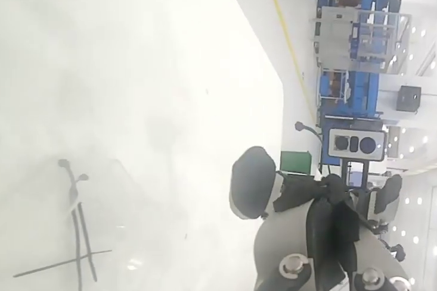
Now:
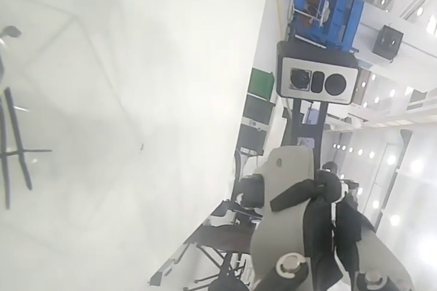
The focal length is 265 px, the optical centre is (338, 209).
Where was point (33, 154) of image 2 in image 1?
[99, 254]
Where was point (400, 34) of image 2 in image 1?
[418, 88]
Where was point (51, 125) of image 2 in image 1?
[113, 231]
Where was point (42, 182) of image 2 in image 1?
[107, 275]
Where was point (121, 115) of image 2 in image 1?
[166, 214]
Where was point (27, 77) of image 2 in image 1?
[95, 202]
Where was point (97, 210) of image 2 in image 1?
out of view
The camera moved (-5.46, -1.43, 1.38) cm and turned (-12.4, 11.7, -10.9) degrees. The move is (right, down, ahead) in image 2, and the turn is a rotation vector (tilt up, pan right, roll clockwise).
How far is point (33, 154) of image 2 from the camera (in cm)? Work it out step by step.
In image 1: (99, 254)
Lens distortion: small
Corrected for the turn = (99, 254) rotated by (12.4, -11.7, 10.9) degrees = (-25, 136)
Disparity in x = -25 − 33 = -58 px
Pixels from centre = -25 − 338 = -363 px
Depth = (focal length × move right − pixels from centre × move ahead) / disparity = (265 × (-5.46) − (-363) × 1.38) / (-58) = (-1446.9 − (-500.94)) / (-58) = -945.96 / (-58) = 16.3 cm
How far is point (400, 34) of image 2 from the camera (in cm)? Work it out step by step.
In image 1: (418, 88)
Lens distortion: small
Corrected for the turn = (418, 88) rotated by (12.4, -11.7, 10.9) degrees = (396, 33)
Disparity in x = 396 − 400 = -4 px, too small to triangulate
Depth by eye ≈ 468.2 cm
